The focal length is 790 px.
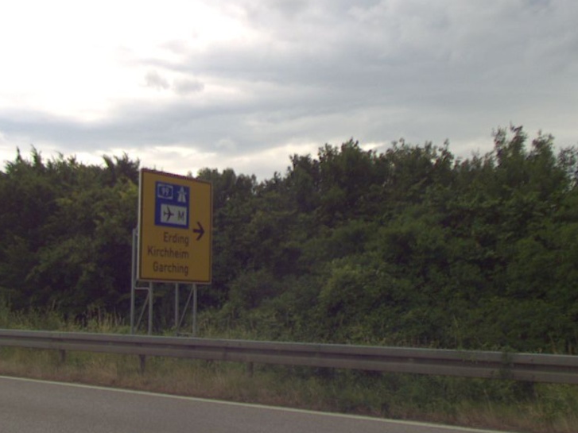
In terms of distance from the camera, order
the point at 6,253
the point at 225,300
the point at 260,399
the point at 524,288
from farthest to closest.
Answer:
the point at 6,253, the point at 225,300, the point at 524,288, the point at 260,399

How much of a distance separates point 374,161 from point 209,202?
1162 centimetres

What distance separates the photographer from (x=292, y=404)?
9957 mm

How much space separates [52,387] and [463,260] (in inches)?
487

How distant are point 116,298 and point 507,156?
12477 millimetres

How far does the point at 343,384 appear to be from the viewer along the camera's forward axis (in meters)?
10.3

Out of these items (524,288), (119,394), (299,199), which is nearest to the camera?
(119,394)

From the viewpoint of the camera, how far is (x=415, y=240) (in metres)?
21.3

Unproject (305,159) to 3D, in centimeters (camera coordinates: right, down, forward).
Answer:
(50, -185, 2745)

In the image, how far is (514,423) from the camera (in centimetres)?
858

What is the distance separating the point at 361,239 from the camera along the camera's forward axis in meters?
22.3

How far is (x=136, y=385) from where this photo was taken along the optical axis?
11545 mm

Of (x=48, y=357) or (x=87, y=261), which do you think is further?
(x=87, y=261)

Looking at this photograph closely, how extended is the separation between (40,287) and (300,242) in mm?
9548

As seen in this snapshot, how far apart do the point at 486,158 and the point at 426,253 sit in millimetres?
5742

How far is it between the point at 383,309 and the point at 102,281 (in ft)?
32.9

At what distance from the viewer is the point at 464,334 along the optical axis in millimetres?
18024

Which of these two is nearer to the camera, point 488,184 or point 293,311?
point 293,311

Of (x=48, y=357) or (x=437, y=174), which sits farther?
(x=437, y=174)

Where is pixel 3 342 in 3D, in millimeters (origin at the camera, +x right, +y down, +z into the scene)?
(-5374, 2279, 14278)

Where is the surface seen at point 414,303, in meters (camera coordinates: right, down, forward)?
(3.03, 2.11, 20.05)

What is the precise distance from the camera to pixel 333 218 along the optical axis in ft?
82.0

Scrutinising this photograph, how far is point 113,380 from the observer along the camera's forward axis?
1195cm
